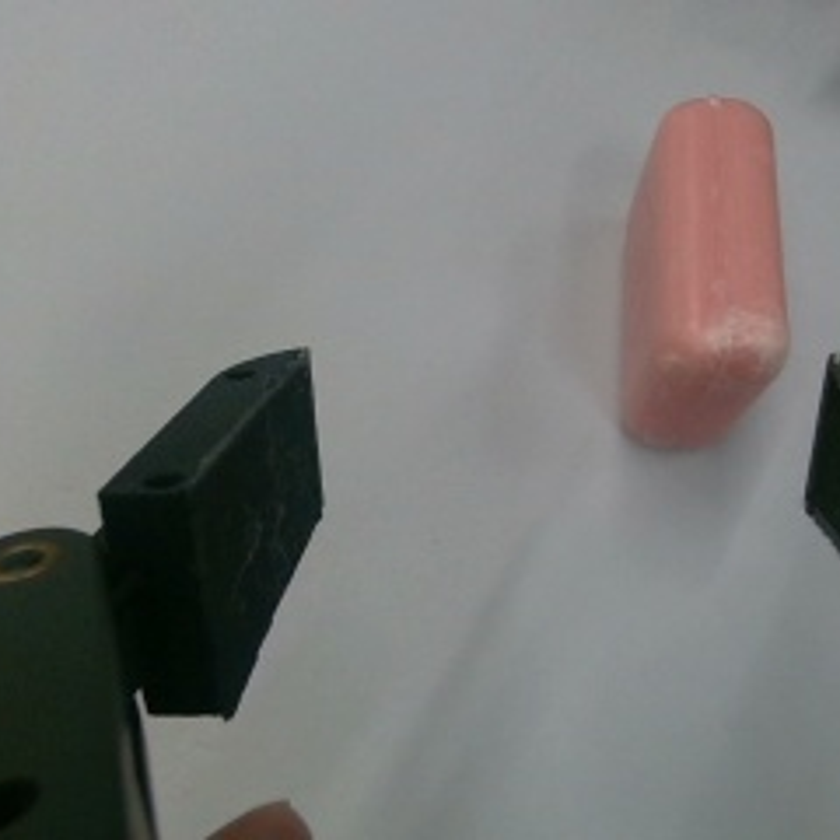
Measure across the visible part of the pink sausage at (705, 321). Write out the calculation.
Physical span ≈ 8.5 cm
Edge pixels: (705, 99), (705, 442)
Span in the image = 442 − 99 = 343 px
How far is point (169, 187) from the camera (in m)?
0.233
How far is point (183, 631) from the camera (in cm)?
7.5
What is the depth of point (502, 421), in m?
0.208
